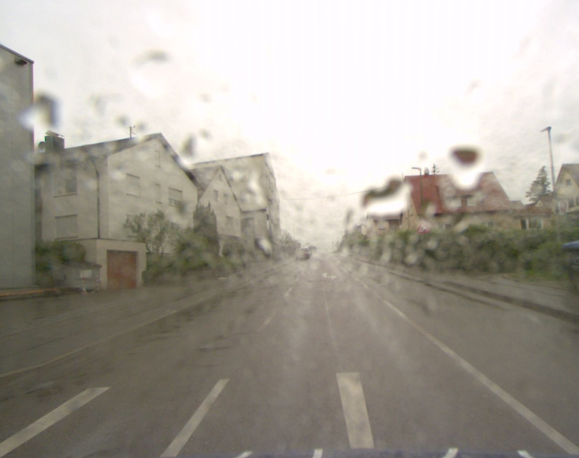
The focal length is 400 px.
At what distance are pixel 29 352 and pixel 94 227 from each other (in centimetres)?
2002

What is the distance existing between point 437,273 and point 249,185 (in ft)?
143

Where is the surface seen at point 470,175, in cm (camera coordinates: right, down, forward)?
(2162, -626, 4593)

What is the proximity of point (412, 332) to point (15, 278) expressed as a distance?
1771 cm

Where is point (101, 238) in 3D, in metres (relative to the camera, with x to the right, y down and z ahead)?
(-11.51, 0.64, 25.69)

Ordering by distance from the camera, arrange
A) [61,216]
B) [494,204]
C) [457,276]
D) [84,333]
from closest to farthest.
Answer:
[84,333], [457,276], [61,216], [494,204]

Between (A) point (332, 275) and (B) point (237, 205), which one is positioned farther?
(B) point (237, 205)

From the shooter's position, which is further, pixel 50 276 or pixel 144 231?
pixel 144 231

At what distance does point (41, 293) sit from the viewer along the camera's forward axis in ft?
58.3

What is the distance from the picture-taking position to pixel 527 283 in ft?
42.5

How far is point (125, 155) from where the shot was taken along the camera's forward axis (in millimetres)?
27310

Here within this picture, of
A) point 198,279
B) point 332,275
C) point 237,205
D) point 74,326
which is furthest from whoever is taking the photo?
point 237,205

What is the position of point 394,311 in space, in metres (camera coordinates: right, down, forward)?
(2.73, 2.10, 9.88)

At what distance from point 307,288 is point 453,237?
1020 centimetres

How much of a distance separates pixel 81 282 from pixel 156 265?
237 inches

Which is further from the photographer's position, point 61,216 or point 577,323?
point 61,216

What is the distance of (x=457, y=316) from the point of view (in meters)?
8.65

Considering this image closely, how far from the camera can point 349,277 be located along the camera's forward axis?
66.2 ft

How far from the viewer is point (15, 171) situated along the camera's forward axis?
1864 cm

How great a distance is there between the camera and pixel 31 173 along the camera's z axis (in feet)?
63.3

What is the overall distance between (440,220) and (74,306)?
1449 inches

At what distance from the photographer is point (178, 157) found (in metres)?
33.0

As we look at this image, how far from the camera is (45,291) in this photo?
1832cm
